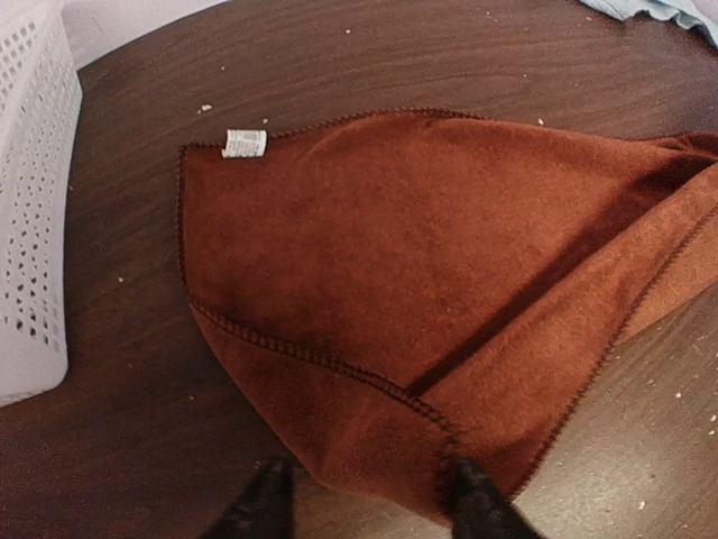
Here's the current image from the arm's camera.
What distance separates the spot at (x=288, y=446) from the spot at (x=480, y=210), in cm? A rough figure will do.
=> Approx. 17 centimetres
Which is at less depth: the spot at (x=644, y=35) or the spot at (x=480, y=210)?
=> The spot at (x=480, y=210)
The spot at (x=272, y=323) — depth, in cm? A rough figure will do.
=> Approx. 19 centimetres
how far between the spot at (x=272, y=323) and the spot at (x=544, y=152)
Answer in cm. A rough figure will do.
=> Approx. 20 centimetres
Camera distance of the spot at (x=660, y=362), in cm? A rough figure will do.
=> Approx. 18 centimetres
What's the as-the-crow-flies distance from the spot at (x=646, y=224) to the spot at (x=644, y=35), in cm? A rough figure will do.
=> Approx. 32 centimetres
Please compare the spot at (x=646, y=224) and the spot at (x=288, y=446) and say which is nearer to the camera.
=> The spot at (x=288, y=446)
